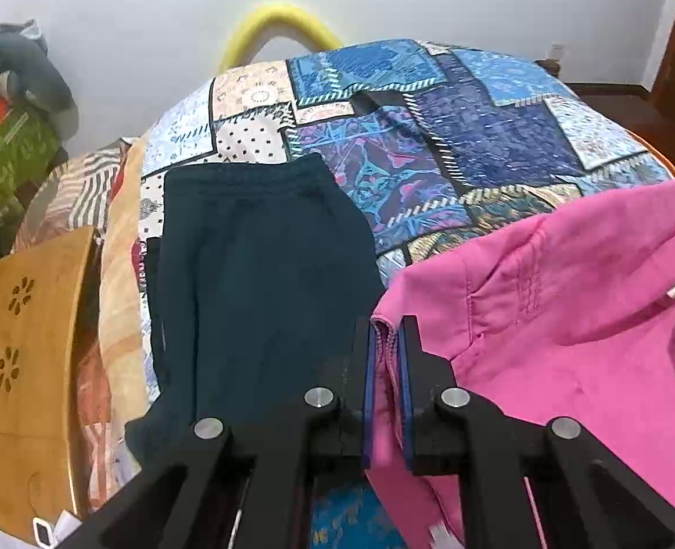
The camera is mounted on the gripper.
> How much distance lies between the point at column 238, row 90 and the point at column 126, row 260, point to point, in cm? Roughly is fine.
31 cm
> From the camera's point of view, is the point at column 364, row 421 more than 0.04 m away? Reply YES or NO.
YES
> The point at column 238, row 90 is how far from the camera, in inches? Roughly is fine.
20 in, roughly.
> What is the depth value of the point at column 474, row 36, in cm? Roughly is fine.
115 cm from the camera.
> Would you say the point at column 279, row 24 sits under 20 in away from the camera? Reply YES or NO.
NO
